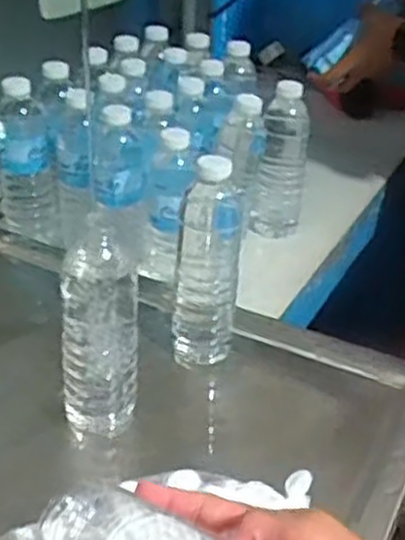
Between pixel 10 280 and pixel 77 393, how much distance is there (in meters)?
0.328

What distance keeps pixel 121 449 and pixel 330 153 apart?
876 millimetres

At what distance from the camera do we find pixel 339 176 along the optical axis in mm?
1228

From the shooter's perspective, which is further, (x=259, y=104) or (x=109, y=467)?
(x=259, y=104)

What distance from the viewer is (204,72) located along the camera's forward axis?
1042 millimetres

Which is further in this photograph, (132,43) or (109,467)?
(132,43)

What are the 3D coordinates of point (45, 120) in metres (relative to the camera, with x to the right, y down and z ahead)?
(-0.191, -0.182, 0.981)

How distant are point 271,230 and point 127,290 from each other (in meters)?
0.486

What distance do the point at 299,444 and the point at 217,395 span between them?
9.4 centimetres

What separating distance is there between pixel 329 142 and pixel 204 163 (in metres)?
0.773

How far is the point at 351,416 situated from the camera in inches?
29.15

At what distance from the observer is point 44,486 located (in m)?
0.681

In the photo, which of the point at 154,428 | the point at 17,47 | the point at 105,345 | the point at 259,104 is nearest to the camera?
the point at 105,345

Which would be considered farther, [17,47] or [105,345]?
[17,47]

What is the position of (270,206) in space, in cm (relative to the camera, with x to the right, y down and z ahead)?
(9.1, -8.4, 104.5)

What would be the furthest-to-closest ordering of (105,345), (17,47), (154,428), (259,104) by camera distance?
(17,47) > (259,104) > (154,428) > (105,345)

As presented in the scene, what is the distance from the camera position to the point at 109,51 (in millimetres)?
1070

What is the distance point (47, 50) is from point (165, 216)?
13.15 inches

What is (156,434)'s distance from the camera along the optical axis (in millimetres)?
719

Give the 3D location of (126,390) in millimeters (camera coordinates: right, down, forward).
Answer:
(-65, 103, 674)

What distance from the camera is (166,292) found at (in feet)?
2.913

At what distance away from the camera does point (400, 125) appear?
137.4 cm

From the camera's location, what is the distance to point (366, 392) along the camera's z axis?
76.2cm
